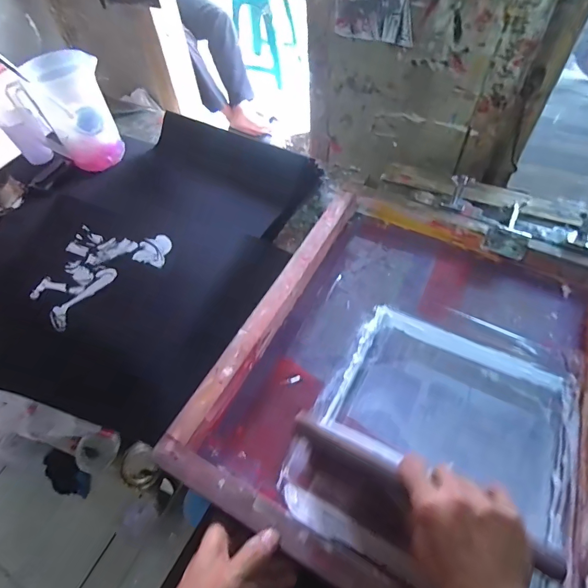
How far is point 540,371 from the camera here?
55.0cm

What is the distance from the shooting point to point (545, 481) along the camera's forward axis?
1.538 ft

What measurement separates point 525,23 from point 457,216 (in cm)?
29.6

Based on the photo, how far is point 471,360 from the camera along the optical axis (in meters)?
0.566

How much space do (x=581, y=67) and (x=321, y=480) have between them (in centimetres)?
273.1

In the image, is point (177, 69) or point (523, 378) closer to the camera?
point (523, 378)

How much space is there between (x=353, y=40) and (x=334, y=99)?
0.124 m

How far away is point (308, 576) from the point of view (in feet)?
1.779

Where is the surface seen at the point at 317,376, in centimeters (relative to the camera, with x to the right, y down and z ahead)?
(3.2, 11.1, 54.8)

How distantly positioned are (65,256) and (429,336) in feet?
2.059

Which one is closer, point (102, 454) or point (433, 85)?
point (433, 85)

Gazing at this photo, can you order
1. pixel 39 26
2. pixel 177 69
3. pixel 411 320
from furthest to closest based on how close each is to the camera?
pixel 39 26 > pixel 177 69 > pixel 411 320

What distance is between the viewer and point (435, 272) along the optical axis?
64.8 centimetres

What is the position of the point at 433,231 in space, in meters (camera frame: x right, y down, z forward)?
(0.244, -0.113, 0.688)

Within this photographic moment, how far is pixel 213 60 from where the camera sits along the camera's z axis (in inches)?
72.19

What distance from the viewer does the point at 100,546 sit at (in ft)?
3.458

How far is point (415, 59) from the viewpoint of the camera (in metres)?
0.666

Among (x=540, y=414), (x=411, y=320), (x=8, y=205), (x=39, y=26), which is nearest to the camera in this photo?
(x=540, y=414)

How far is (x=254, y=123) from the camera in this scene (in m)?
1.939

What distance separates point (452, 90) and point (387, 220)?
0.255 meters

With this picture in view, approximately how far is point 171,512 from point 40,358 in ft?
1.656

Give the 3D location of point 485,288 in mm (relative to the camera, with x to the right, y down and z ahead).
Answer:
(302, -12, 629)

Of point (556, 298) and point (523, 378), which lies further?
point (556, 298)
